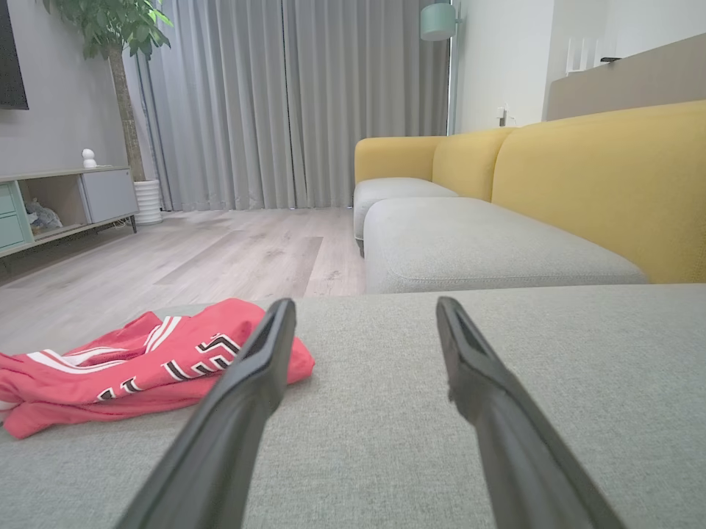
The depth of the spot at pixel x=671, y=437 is 0.23 metres.
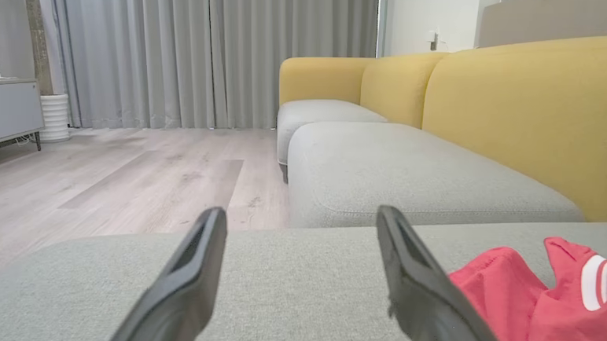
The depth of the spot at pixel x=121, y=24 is 3.50 metres.
